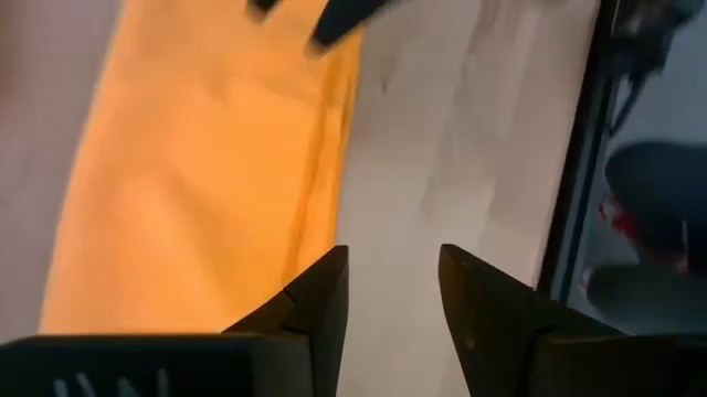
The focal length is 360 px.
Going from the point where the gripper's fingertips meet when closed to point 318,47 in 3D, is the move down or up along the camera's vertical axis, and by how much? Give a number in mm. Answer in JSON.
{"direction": "up", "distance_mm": 92}

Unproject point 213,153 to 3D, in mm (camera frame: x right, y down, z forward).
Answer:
(-90, -31, 224)

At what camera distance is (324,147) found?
9.20 inches

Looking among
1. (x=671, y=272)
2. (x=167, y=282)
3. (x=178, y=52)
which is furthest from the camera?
(x=671, y=272)

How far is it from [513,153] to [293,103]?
0.519 feet

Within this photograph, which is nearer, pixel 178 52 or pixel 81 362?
pixel 81 362

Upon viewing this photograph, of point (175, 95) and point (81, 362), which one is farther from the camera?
point (175, 95)

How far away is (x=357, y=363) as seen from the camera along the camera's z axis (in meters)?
0.216

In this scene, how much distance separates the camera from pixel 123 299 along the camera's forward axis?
20.3 centimetres

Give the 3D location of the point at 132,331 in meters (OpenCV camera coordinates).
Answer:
(-0.127, 0.073, 0.200)

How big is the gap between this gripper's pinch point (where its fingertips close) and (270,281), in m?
0.126

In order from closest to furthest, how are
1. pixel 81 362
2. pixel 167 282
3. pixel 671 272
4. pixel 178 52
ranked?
pixel 81 362, pixel 167 282, pixel 178 52, pixel 671 272

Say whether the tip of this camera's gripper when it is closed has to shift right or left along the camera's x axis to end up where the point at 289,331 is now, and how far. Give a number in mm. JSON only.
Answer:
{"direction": "left", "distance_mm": 21}

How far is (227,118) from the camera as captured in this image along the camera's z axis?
22.8 centimetres

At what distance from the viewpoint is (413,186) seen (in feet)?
0.788

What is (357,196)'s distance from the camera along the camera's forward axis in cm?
23.3

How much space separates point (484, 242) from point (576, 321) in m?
0.186

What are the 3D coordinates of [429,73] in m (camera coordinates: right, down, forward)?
(0.052, -0.093, 0.257)

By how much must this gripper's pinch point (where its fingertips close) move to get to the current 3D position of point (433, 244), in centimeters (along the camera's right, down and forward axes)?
(4.0, 0.8, 12.6)

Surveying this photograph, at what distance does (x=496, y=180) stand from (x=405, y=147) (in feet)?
0.224

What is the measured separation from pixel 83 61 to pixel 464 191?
0.854 ft

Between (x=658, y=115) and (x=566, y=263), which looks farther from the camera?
(x=658, y=115)

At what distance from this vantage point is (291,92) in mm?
236

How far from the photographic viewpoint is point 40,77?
0.715 feet

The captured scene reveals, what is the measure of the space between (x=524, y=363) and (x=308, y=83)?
8.54 inches

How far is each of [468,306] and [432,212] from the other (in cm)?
16.0

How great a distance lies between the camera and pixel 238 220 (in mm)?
219
